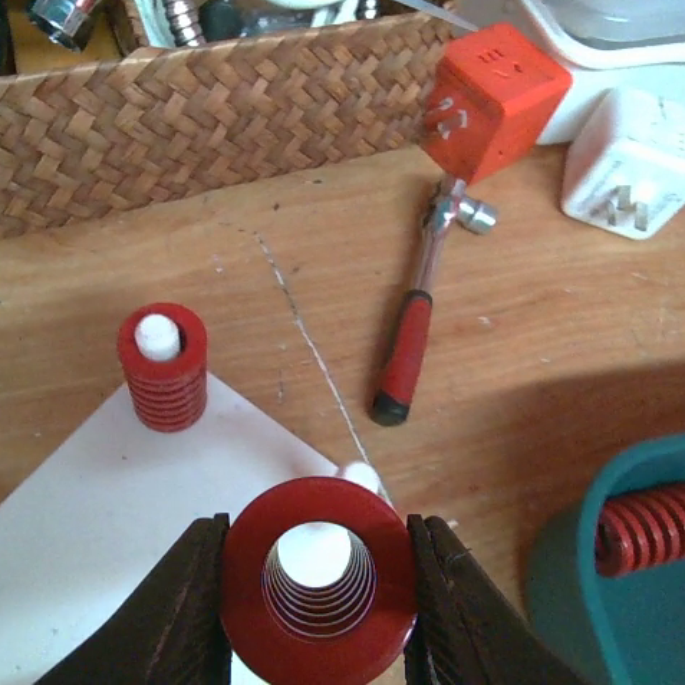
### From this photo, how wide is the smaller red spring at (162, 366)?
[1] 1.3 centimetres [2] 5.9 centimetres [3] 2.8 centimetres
[3]

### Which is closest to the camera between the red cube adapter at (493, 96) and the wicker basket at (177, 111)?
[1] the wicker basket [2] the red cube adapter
[1]

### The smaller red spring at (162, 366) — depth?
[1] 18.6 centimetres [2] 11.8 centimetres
[1]

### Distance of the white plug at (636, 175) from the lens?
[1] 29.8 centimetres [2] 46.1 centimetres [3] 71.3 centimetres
[1]

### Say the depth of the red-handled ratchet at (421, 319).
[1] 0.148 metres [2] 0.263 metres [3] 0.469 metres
[2]

